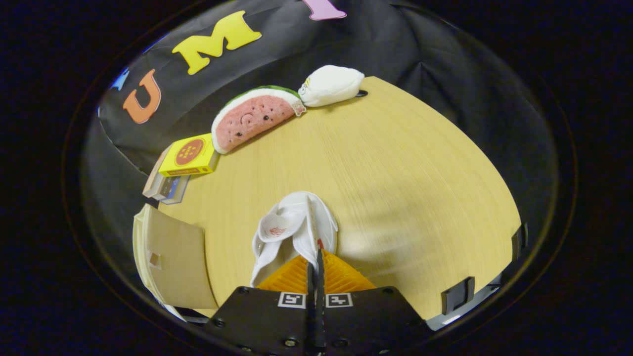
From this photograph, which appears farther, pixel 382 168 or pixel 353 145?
pixel 353 145

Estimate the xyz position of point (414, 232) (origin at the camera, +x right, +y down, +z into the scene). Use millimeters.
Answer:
(129, 83, 181)

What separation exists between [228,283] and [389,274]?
11.45 inches

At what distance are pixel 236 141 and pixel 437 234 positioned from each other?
1.718ft

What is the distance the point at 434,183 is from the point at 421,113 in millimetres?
243

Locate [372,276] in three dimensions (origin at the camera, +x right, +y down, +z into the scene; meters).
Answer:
(0.066, 0.143, 0.163)

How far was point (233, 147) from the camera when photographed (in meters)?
0.428

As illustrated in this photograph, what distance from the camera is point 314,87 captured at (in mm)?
354

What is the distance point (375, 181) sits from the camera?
0.253 metres

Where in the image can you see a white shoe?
(292,232)

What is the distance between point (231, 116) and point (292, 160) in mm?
236

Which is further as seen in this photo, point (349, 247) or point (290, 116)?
point (290, 116)

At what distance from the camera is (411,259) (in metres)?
0.158

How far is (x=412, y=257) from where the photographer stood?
6.28 inches

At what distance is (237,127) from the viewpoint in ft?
1.227

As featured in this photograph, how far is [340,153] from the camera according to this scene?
1.031ft

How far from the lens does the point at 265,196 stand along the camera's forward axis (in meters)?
0.307

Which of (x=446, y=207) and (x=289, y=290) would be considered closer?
(x=289, y=290)
